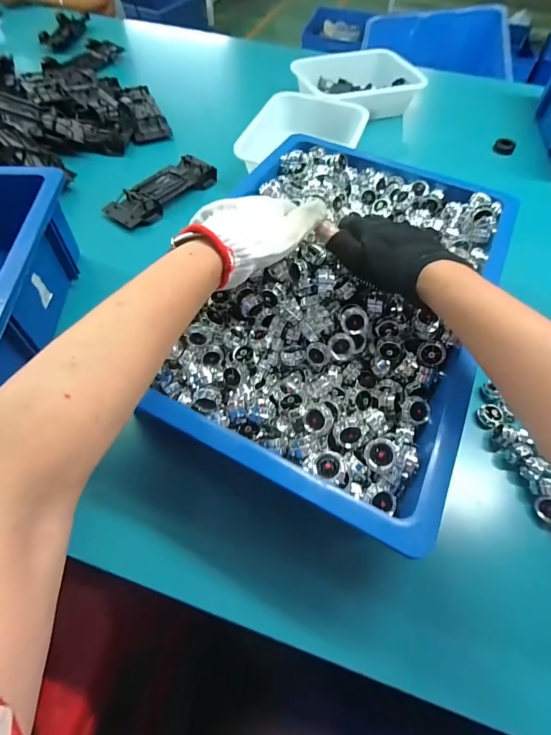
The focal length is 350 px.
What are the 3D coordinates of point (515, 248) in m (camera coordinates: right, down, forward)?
(0.438, -0.217, 0.643)

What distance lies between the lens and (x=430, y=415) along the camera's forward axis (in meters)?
0.30

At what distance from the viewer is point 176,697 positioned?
0.60m

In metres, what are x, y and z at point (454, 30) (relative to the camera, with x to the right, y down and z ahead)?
(0.825, -1.551, 1.618)

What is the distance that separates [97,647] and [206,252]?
555 millimetres

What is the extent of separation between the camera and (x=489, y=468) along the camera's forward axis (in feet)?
1.27

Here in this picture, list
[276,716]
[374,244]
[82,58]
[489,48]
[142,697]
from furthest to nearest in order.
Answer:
[489,48] → [82,58] → [276,716] → [142,697] → [374,244]

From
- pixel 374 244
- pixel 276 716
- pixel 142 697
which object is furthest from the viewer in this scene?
pixel 276 716

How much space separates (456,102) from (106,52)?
93.5 cm

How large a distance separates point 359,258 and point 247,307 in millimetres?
116

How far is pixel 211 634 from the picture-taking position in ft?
2.19

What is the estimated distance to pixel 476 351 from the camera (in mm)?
252

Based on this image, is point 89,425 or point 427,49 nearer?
point 89,425

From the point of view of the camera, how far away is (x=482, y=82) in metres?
0.90

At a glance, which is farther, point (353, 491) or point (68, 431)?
point (353, 491)

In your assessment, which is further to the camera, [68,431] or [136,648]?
[136,648]

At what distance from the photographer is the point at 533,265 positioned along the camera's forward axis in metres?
0.61

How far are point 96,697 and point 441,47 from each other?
2523mm

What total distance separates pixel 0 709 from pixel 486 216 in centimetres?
53.7

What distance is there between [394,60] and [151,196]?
0.70 metres

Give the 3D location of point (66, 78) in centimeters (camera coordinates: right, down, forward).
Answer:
(-45.8, -63.1, 77.0)

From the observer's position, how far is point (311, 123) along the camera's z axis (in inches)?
27.19

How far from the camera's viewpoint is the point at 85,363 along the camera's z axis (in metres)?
0.18
